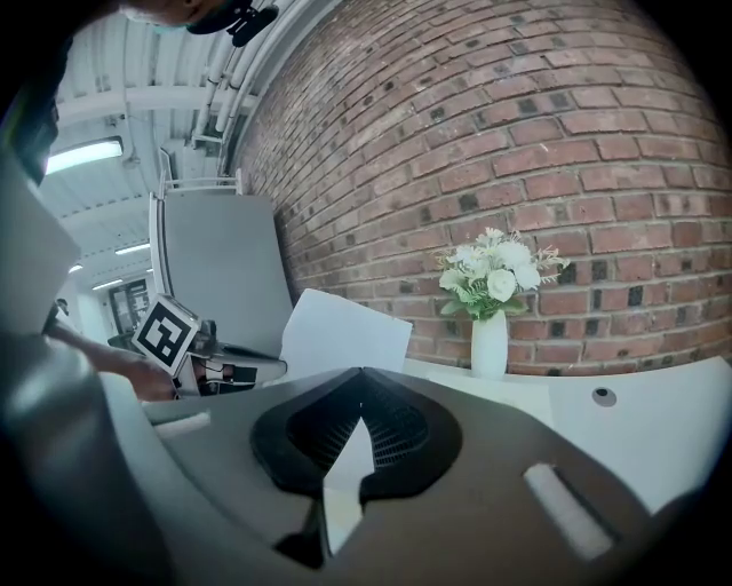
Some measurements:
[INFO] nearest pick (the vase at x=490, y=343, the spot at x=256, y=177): vase at x=490, y=343
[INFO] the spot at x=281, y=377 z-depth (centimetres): 22.1
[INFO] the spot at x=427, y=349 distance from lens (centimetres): 47.3
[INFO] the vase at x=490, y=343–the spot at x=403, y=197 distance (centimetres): 39.1
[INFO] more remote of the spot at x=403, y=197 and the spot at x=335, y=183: spot at x=335, y=183
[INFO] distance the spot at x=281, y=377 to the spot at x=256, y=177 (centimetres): 136.6
